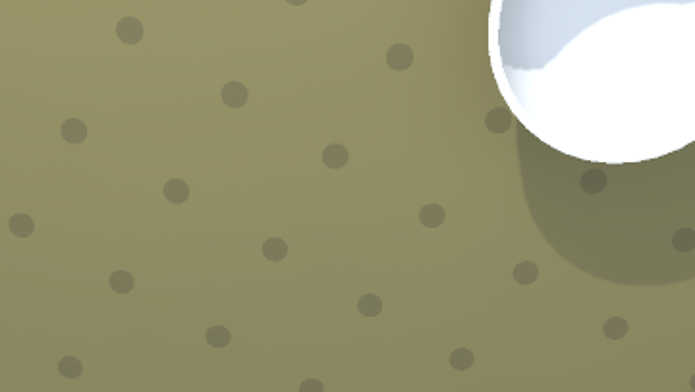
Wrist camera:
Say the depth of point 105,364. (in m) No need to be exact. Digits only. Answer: 0.35
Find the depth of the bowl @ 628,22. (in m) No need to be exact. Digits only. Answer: 0.31
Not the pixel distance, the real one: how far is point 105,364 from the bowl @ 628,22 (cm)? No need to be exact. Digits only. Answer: 21
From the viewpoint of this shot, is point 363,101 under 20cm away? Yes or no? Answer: no
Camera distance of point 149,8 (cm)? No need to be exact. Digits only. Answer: 32
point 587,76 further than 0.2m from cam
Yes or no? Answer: yes
